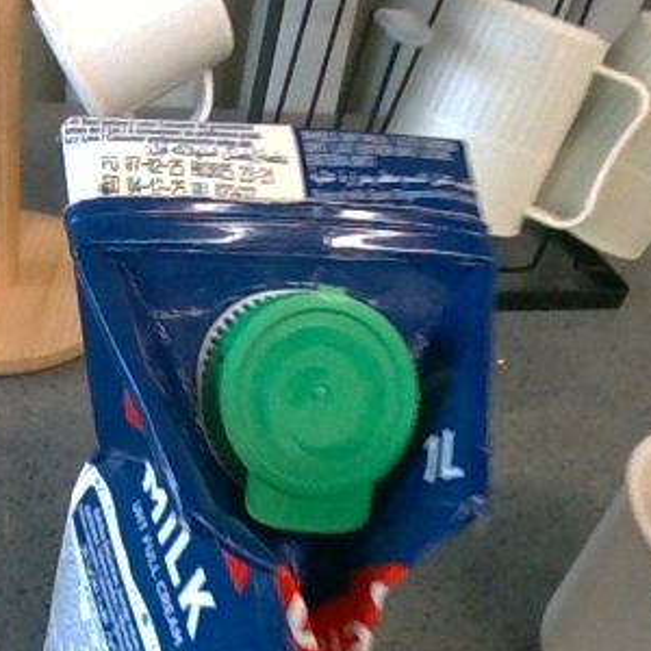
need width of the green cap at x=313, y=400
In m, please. Around 0.030 m.
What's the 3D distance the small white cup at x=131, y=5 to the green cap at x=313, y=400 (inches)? Around 10.2 in.
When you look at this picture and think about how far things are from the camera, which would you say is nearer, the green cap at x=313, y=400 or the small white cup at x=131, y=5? The green cap.
